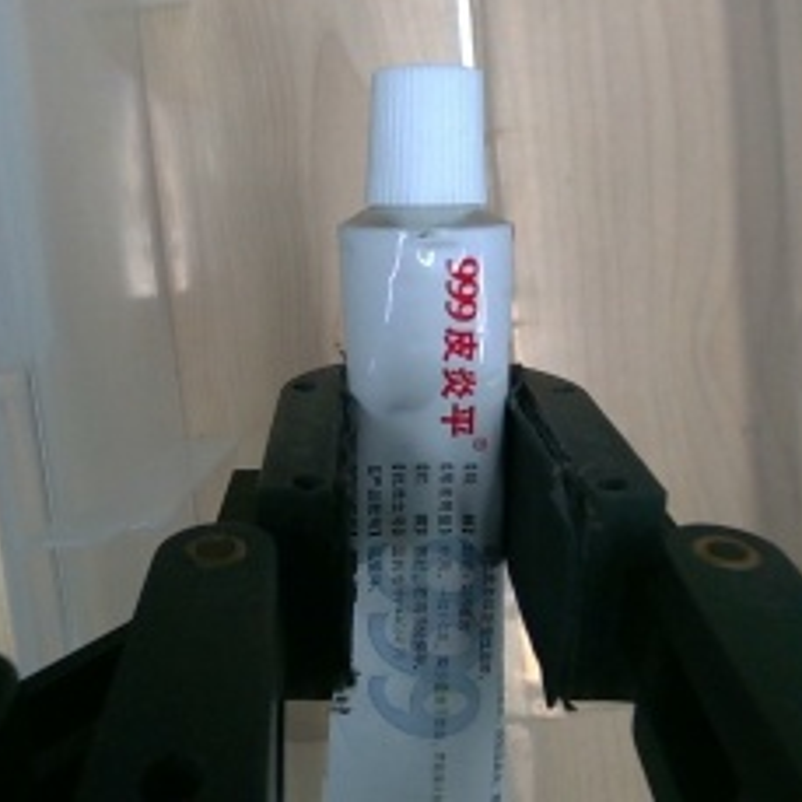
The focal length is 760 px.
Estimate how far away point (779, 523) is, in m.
0.221
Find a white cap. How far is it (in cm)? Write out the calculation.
Location: (429, 96)
Edge pixels: (427, 68), (427, 204)
Span in pixels = 204 − 68 = 136 px
Real span ≈ 1.6 cm
Distance from the camera = focal length × real span / span in pixels = 760 × 1.6 / 136 = 8.9 cm
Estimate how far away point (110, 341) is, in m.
0.212
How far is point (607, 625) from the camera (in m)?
0.076
